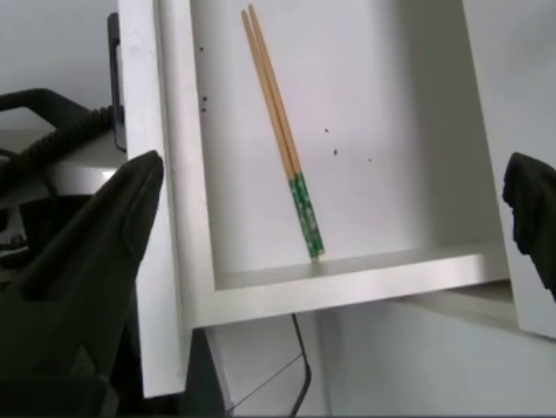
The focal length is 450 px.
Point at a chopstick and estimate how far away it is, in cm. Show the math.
Position in the image: (250, 24)
Edge pixels: (249, 16), (318, 257)
Span in pixels = sqrt((318 - 249)^2 + (257 - 16)^2) = 251 px
True span: about 22.7 cm
Distance = focal length * true span / span in pixels = 450 * 22.7 / 251 = 40.7 cm
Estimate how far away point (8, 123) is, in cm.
51.8
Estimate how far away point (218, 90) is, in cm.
39.8
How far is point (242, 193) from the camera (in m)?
0.39
